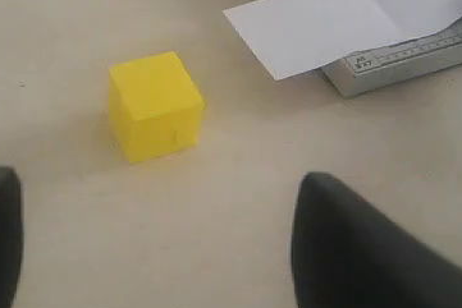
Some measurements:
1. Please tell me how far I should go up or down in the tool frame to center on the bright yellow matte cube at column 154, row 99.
down: 121 millimetres
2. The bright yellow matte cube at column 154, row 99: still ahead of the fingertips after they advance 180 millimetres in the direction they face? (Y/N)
Y
